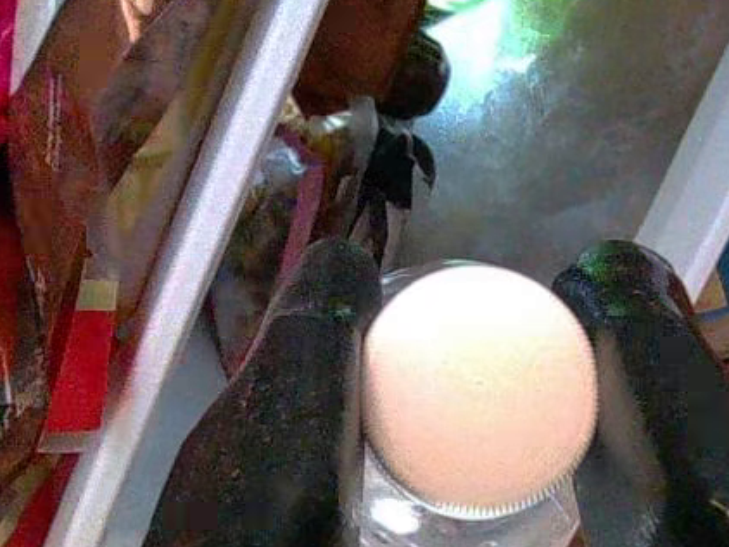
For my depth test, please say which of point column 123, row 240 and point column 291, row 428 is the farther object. point column 123, row 240
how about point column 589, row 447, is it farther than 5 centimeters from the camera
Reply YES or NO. YES
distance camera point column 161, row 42 16.4 centimeters
